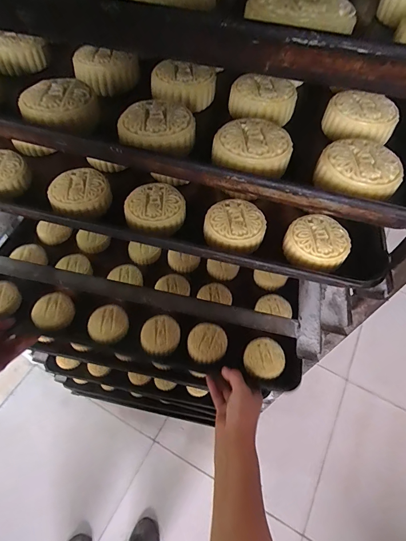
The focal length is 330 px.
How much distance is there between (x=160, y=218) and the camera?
0.351 m

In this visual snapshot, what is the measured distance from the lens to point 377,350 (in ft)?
4.862

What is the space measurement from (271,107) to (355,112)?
7.9 centimetres

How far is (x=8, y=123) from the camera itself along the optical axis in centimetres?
26.9

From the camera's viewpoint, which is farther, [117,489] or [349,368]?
[349,368]

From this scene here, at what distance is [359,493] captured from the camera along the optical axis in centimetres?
120.5

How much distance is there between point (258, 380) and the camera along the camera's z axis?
536 mm

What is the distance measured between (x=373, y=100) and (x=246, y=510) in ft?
1.525

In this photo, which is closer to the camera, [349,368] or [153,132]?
[153,132]

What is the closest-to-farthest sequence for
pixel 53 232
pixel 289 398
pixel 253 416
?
1. pixel 253 416
2. pixel 53 232
3. pixel 289 398

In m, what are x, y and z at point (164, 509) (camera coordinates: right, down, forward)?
(-0.137, 0.847, 1.161)

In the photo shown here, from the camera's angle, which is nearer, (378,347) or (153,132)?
(153,132)

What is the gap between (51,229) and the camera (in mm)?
676

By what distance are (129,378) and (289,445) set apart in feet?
2.511

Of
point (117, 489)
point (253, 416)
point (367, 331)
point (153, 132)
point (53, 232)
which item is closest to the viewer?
point (153, 132)

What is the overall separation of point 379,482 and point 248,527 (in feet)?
3.778

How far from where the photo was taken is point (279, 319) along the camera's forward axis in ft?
1.753

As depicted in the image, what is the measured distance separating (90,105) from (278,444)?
1346 millimetres

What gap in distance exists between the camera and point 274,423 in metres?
1.312

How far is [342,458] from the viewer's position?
50.01 inches

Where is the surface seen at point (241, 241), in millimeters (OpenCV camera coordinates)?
(40, -31, 343)

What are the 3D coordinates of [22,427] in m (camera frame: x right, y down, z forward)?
(-0.708, 0.614, 1.283)

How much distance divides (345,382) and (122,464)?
38.24 inches
